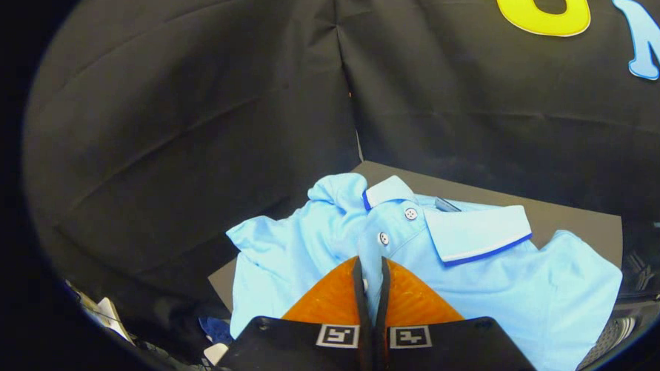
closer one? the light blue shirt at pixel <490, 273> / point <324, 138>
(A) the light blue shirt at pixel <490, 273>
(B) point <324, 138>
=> A
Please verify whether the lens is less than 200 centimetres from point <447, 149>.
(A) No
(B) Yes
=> B
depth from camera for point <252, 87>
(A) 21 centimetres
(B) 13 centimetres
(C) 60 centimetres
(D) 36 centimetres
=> C
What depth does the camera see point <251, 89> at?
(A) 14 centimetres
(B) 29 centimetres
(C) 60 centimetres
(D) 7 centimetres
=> C
